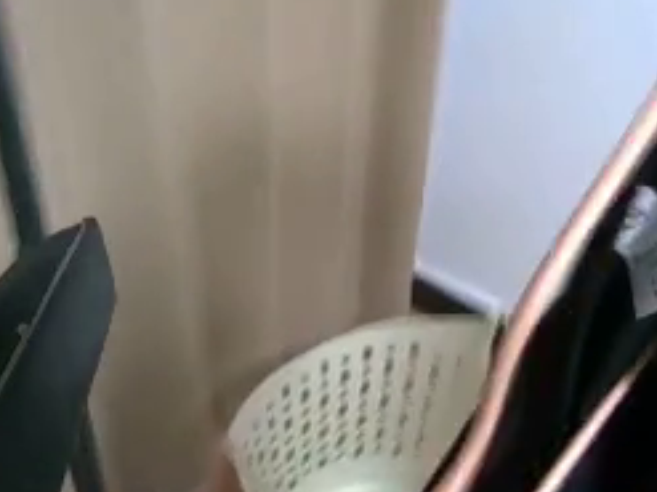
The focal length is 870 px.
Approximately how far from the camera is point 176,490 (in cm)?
127.5

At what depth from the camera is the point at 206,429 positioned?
1.233 m

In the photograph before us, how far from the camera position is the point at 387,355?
49.62 inches

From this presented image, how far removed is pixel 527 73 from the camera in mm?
1208
